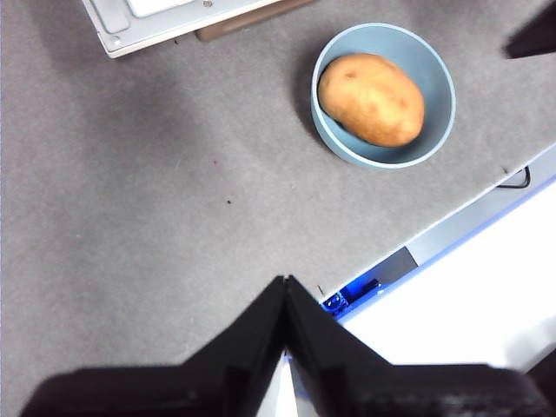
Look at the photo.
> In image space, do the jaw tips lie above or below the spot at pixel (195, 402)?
In the photo, the jaw tips are above the spot at pixel (195, 402).
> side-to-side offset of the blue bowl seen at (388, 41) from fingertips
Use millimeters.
Estimate: 87 mm to the right.
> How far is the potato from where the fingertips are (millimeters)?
228 mm, roughly.
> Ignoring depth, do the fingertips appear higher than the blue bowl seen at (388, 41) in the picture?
No.
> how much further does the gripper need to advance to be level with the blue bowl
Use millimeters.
Something like 258 mm.
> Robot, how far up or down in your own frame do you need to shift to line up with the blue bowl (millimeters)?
That's 87 mm up, gripper frame.
